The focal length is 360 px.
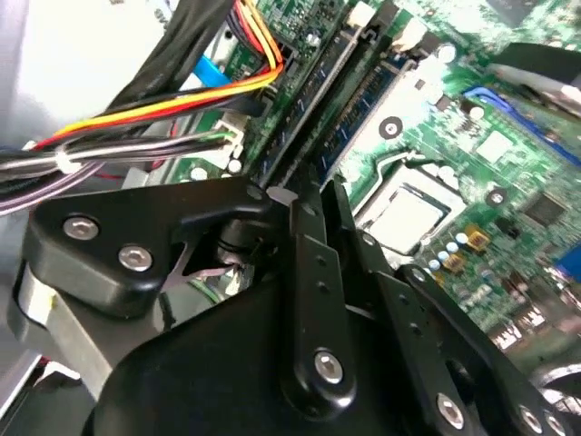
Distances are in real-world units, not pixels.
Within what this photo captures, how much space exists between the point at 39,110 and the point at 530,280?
304 millimetres

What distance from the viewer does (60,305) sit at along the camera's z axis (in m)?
0.071

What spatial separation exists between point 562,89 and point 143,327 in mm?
128

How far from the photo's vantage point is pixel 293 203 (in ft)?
0.418

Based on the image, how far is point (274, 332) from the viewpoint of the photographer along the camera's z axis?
0.076 meters

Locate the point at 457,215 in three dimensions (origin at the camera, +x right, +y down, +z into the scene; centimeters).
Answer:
(9.1, 0.0, 19.5)

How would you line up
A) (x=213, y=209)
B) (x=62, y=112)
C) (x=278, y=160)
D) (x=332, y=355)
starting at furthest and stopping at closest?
(x=62, y=112)
(x=278, y=160)
(x=213, y=209)
(x=332, y=355)

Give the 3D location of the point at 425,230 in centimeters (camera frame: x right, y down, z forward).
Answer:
(7.6, 0.8, 20.0)

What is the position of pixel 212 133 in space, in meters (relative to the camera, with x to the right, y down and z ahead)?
(-0.030, -0.032, 0.143)

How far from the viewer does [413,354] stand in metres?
0.076

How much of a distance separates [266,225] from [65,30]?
14.3 centimetres

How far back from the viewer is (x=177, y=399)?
0.055 metres

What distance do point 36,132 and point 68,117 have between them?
0.070ft

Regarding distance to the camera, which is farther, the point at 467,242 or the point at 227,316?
the point at 467,242

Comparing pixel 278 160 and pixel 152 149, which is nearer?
pixel 152 149

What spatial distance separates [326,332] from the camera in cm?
7.2

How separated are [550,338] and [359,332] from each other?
7.78 inches

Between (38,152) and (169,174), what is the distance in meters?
0.077

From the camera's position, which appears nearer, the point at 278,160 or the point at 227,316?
the point at 227,316

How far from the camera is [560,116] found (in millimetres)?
112

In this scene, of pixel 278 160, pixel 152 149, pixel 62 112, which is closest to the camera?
pixel 152 149

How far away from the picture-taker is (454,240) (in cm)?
20.7

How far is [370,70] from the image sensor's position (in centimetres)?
15.4
